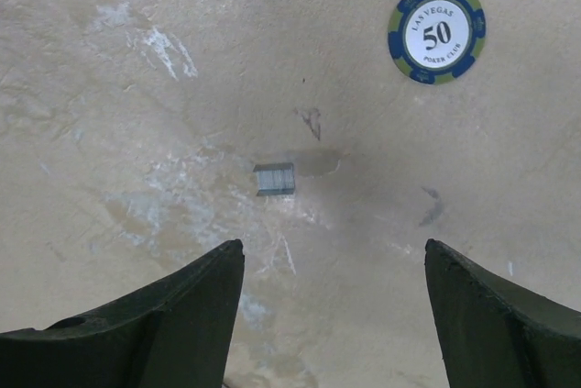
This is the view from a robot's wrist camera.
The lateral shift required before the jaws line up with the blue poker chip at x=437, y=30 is 4.4 cm right.
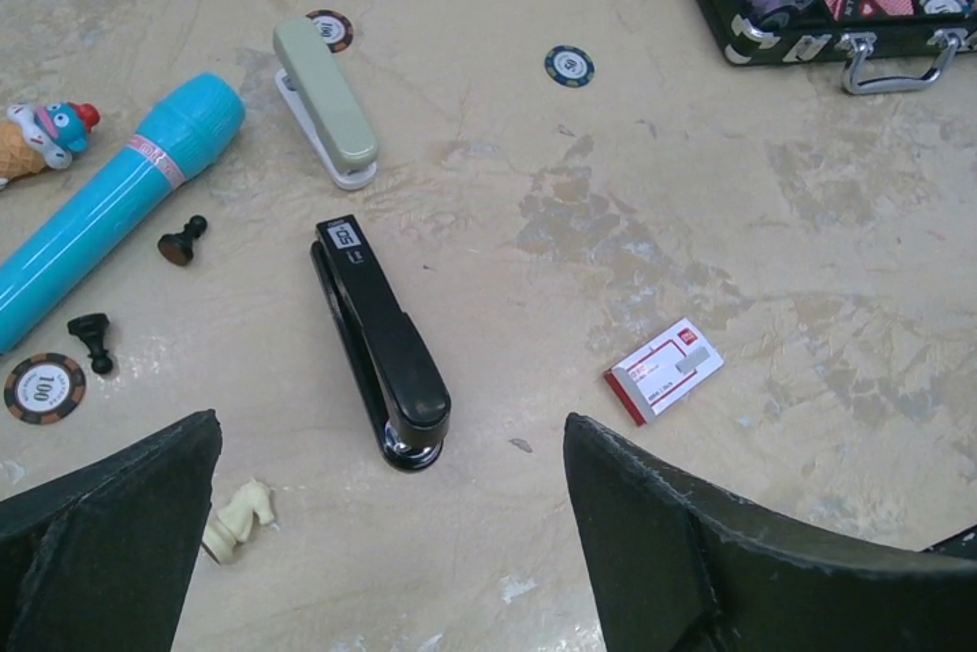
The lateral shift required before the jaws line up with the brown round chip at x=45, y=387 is 19.8 cm left.
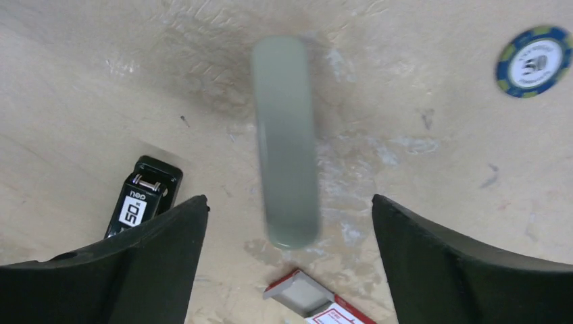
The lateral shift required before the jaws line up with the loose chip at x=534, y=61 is 14.2 cm right.
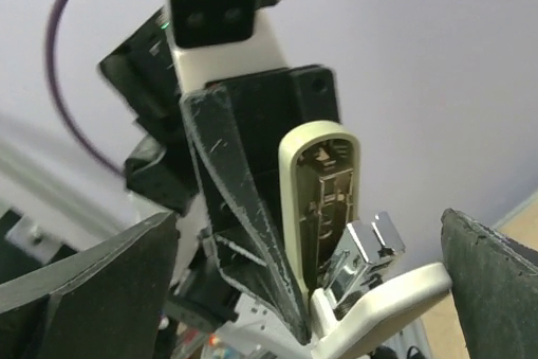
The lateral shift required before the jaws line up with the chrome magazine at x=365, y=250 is 1.9 cm right.
